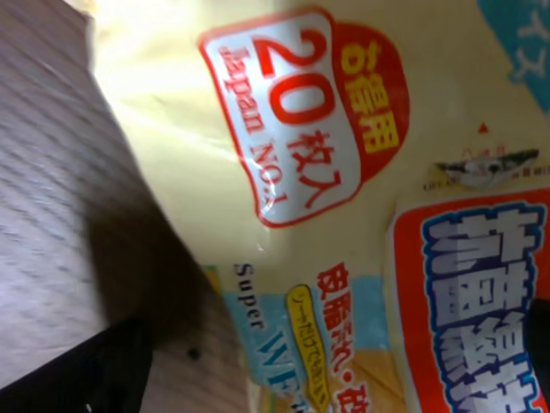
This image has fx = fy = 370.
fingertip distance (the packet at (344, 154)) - 1.9 inches
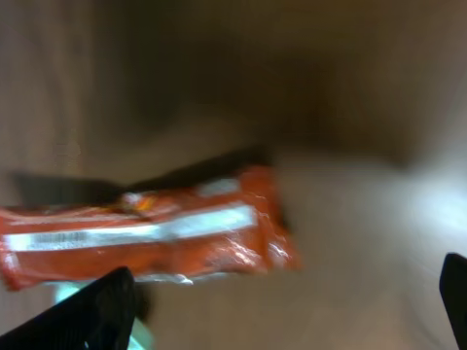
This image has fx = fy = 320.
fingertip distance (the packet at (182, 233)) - 2.8 inches
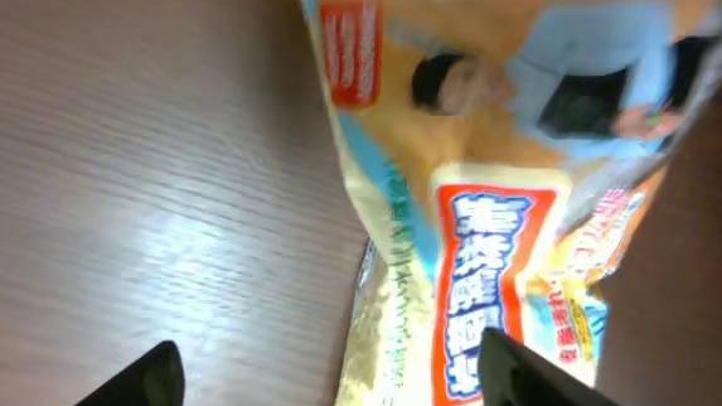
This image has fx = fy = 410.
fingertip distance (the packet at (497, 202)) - 3.0 inches
